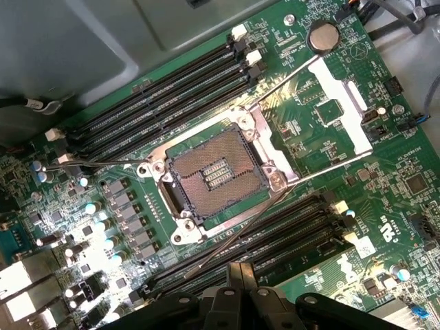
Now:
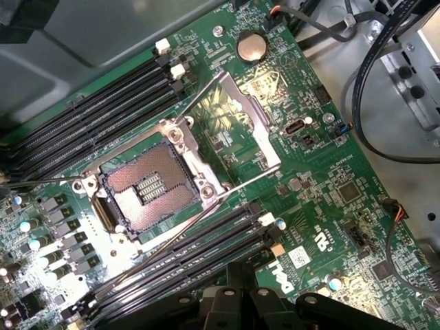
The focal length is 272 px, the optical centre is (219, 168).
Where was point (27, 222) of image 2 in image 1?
[92, 204]
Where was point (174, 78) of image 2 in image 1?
[250, 64]
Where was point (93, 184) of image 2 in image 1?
[159, 168]
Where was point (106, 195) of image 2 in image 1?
[172, 180]
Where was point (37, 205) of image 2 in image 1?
[100, 188]
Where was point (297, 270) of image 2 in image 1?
[362, 260]
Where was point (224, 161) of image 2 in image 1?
[292, 150]
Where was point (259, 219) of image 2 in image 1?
[331, 207]
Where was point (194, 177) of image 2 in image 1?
[263, 164]
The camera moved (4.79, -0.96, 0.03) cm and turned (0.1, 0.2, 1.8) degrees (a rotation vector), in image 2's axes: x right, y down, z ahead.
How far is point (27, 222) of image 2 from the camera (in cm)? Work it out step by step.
Same point in image 1: (92, 204)
Lens distortion: small
With the camera's turn undone = (92, 204) rotated by (-0.1, -0.2, -1.8) degrees = (92, 209)
Parallax in x = 92 - 27 = 65 px
Pixels from centre = 92 - 219 = -127 px
Depth = (focal length * move right - pixels from centre * move ahead) / parallax = (272 * 4.79 - (-127) * 0.03) / 65 = (1302.88 - (-3.81)) / 65 = 1306.69 / 65 = 20.1 cm
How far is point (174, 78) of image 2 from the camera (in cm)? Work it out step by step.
Same point in image 1: (250, 64)
Lens distortion: small
With the camera's turn undone = (250, 64) rotated by (-0.1, -0.2, -1.8) degrees = (246, 64)
Parallax in x = 246 - 174 = 72 px
Pixels from centre = 246 - 219 = 27 px
Depth = (focal length * move right - pixels from centre * move ahead) / parallax = (272 * 4.79 - 27 * 0.03) / 72 = (1302.88 - 0.81) / 72 = 1302.07 / 72 = 18.1 cm
